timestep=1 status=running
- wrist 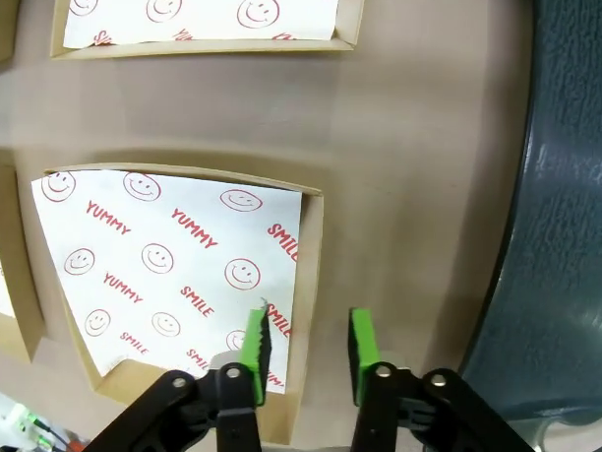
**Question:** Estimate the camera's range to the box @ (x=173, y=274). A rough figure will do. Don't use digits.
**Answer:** Eighteen centimetres

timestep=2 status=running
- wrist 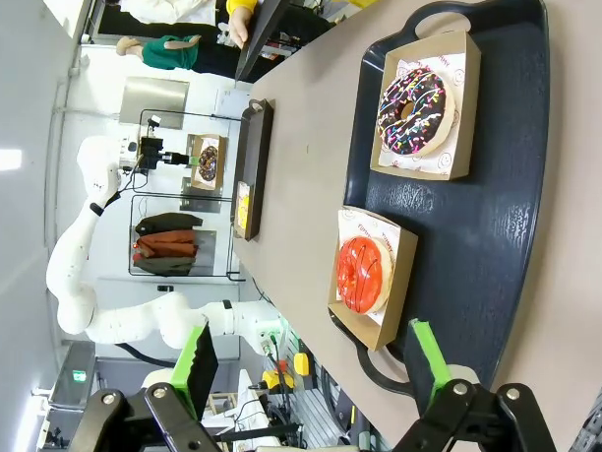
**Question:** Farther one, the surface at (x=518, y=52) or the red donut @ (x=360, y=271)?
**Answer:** The red donut @ (x=360, y=271)

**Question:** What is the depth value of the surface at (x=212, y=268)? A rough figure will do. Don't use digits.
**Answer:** Four hundred forty-four centimetres

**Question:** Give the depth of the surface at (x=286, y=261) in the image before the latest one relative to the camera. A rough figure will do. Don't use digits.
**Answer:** Seventeen centimetres

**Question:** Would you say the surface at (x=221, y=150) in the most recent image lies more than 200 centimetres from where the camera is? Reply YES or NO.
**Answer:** NO

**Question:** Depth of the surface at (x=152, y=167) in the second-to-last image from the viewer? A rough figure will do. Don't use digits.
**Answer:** Fourteen centimetres

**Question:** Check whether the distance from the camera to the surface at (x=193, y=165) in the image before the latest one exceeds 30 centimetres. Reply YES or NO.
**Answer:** NO

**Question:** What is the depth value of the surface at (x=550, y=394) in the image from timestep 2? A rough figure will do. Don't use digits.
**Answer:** Twenty-one centimetres

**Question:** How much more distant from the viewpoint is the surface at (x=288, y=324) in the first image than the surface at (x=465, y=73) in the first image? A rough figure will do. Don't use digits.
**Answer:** Five centimetres

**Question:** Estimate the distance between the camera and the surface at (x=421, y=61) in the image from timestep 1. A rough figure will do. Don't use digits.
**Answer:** Thirteen centimetres

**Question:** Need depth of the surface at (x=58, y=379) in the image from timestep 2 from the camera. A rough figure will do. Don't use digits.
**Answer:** Three hundred twenty-three centimetres

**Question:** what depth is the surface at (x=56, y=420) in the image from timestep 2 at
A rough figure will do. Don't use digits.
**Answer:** Two hundred fifty-five centimetres

